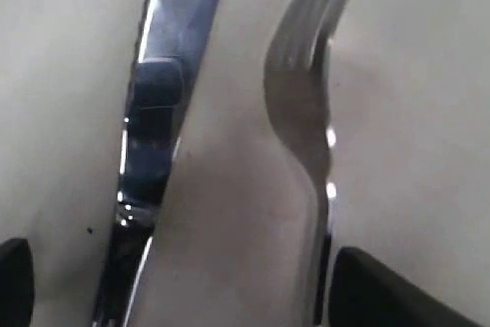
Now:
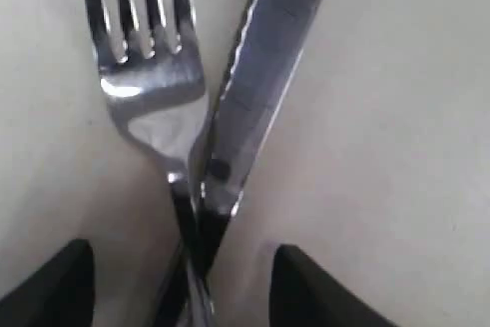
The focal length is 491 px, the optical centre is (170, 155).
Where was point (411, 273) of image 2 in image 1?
out of view
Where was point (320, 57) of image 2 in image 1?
out of view
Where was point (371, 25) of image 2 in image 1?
out of view
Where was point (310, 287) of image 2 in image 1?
on the gripper
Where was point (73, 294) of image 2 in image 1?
on the gripper
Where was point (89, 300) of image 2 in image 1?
on the gripper
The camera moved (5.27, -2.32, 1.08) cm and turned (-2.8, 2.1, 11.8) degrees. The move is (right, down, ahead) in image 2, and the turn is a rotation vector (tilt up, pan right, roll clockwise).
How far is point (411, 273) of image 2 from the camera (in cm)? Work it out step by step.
In image 1: out of view, so can't triangulate
Depth ≈ 14.2 cm
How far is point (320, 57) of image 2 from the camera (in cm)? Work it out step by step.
In image 1: out of view, so can't triangulate
Depth ≈ 12.8 cm
